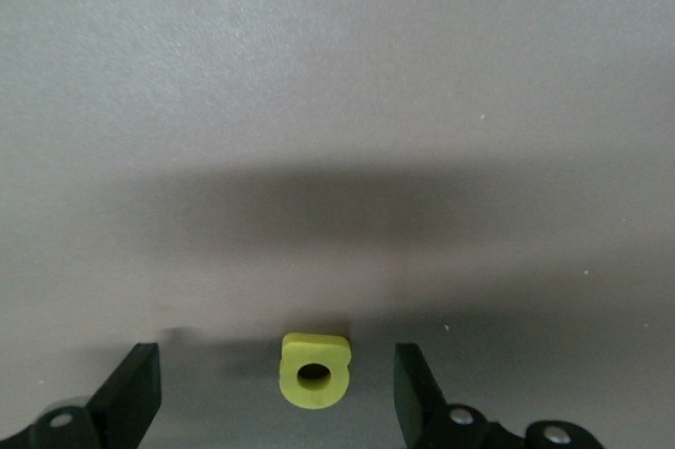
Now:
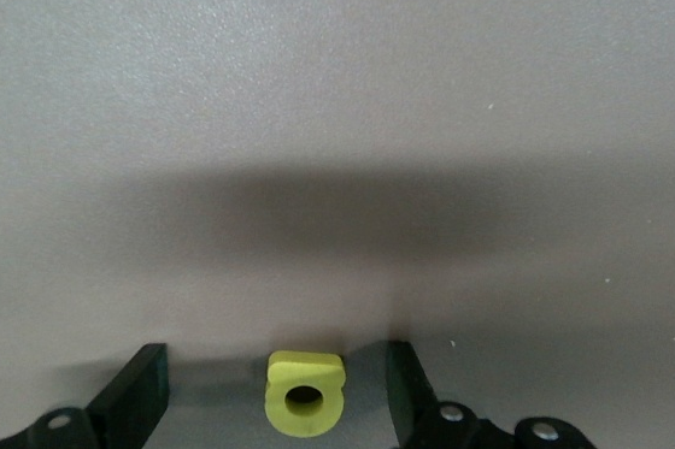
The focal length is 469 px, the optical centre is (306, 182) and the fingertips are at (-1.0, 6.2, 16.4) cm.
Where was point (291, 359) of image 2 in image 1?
[302, 340]
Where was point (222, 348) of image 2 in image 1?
[241, 330]
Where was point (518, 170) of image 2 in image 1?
[507, 173]
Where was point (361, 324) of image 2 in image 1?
[364, 309]
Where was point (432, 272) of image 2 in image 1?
[428, 264]
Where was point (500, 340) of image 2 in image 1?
[491, 325]
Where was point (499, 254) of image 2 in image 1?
[489, 248]
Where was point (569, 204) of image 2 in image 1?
[552, 203]
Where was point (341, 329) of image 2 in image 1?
[347, 313]
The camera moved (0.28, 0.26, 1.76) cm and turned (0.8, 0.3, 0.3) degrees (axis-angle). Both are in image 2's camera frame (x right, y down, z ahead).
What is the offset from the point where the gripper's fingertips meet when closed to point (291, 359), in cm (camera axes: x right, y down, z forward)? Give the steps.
Same point in image 1: (302, 340)
Lens distortion: small
Corrected for the turn = (302, 340) rotated by (-0.8, -0.3, -0.3) degrees = (300, 347)
Disparity in y = 347 − 359 = -12 px
Pixels from centre = 347 − 182 = 165 px
Depth = (focal length × move down − pixels from centre × move ahead) / disparity = (469 × 0.26 − 165 × 1.76) / (-12) = (121.94 − 290.4) / (-12) = -168.46 / (-12) = 14.0 cm
Right of the camera = (x − centre x) × depth / focal length = (291 − 306) × 14.0 / 469 = -0.4 cm
Down from the camera = (y − centre y) × depth / focal length = (359 − 182) × 14.0 / 469 = 5.3 cm
From the fingertips = (right, down, depth) − fingertips = (-0.4, 5.3, 14.0) − (-1.0, 6.2, 16.4) = (0.6, -0.9, -2.4) cm
Would closing now pinch that exact spot? maybe
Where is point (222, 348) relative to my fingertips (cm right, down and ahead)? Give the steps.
Same point in image 1: (241, 330)
Lens distortion: small
Corrected for the turn = (241, 330) rotated by (-0.8, -0.3, -0.3) degrees = (239, 338)
Disparity in x = 239 − 222 = 17 px
Pixels from centre = 239 − 306 = -67 px
Depth = (focal length × move right − pixels from centre × move ahead) / disparity = (469 × 0.28 − (-67) × 1.76) / 17 = (131.32 − (-117.92)) / 17 = 249.24 / 17 = 14.7 cm
Right of the camera = (x − centre x) × depth / focal length = (222 − 306) × 14.7 / 469 = -2.6 cm
Down from the camera = (y − centre y) × depth / focal length = (348 − 182) × 14.7 / 469 = 5.2 cm
From the fingertips = (right, down, depth) − fingertips = (-2.6, 5.2, 14.7) − (-1.0, 6.2, 16.4) = (-1.6, -1.0, -1.7) cm
Would closing now pinch that exact spot? maybe
